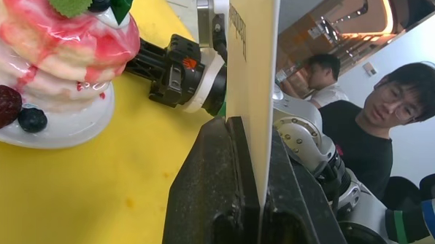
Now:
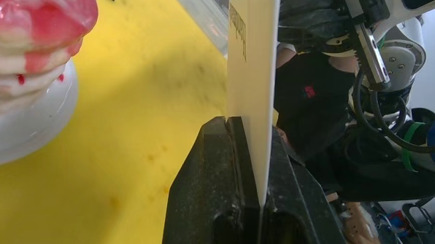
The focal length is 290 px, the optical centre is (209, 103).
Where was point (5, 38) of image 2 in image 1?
[78, 54]
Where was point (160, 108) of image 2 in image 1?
[178, 137]
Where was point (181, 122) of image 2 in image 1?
hidden
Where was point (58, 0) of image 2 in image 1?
[115, 33]
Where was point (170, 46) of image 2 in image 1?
hidden
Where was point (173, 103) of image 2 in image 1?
[190, 136]
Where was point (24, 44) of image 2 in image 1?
[89, 59]
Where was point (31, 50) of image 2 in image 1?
[92, 64]
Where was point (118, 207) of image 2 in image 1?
[132, 206]
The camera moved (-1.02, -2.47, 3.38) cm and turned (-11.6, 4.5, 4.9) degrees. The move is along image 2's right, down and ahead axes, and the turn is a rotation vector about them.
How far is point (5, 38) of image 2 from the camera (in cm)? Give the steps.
In image 1: (78, 54)
Lens distortion: small
Without the rotation = (78, 54) rotated by (11.6, -4.5, -4.9) degrees = (34, 1)
Parallax in y = 1 - 38 = -37 px
Pixels from centre = 1 - 103 = -102 px
Depth = (focal length · move down - pixels from centre · move ahead) / parallax = (290 · (-2.47) - (-102) · 3.38) / (-37) = (-716.3 - (-344.76)) / (-37) = -371.54 / (-37) = 10.0 cm
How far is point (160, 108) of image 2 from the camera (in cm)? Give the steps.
In image 1: (178, 137)
Lens distortion: small
Without the rotation = (178, 137) rotated by (11.6, -4.5, -4.9) degrees = (155, 82)
Parallax in y = 82 - 108 = -26 px
Pixels from centre = 82 - 103 = -21 px
Depth = (focal length · move down - pixels from centre · move ahead) / parallax = (290 · (-2.47) - (-21) · 3.38) / (-26) = (-716.3 - (-70.98)) / (-26) = -645.32 / (-26) = 24.8 cm
